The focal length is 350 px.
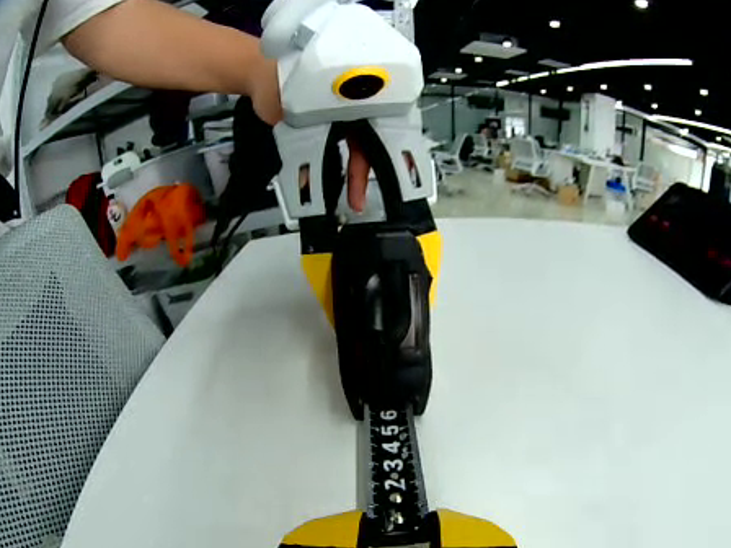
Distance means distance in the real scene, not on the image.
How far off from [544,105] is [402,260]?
6.115 m

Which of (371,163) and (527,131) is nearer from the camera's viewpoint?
(371,163)

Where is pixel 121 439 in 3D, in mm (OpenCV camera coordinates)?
(-155, 91, 157)

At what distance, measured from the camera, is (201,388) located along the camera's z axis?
0.198 meters

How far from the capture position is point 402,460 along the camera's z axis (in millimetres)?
123

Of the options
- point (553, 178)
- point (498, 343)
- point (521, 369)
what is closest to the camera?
point (521, 369)

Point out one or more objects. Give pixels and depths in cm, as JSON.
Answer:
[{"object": "blade", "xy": [392, 472], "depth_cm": 11.8}, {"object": "tape measure", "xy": [382, 309], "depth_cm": 15.1}]

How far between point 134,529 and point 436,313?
24.2 cm

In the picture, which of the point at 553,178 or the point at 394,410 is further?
the point at 553,178

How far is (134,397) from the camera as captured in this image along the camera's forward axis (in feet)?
0.634

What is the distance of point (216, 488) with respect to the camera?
128 millimetres

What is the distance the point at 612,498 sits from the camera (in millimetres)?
98

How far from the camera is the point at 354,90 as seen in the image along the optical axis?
0.510ft

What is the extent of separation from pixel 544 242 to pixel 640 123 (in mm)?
5939

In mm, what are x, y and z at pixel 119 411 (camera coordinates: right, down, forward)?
(-189, 91, 198)

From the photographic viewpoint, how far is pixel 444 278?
31.2cm

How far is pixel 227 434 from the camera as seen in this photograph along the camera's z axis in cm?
16.1

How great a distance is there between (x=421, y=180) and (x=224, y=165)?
1178mm
